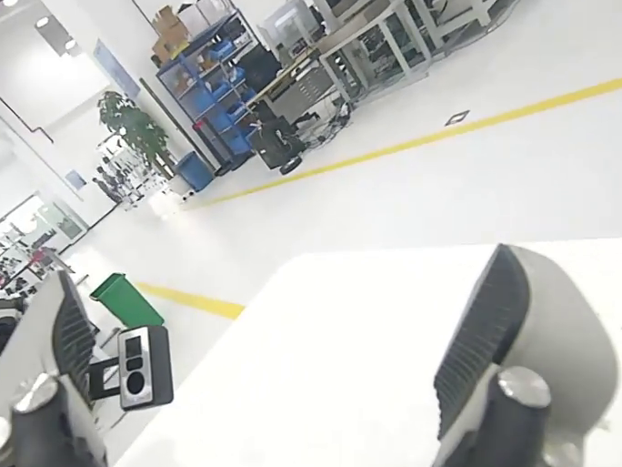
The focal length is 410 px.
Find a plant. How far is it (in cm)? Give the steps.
Location: (122, 116)
Endpoints: (100, 96), (172, 164)
Size in pixels = √((172 - 100)² + (164 - 96)²) = 99 px
True size ≈ 140.1 cm
Distance from the camera = focal length · true size / size in pixels = 410 · 140.1 / 99 = 580.2 cm
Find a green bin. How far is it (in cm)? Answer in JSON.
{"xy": [114, 293], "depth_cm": 275.6}
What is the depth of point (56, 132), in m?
6.480
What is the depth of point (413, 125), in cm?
284.4
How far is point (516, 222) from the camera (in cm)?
148.1
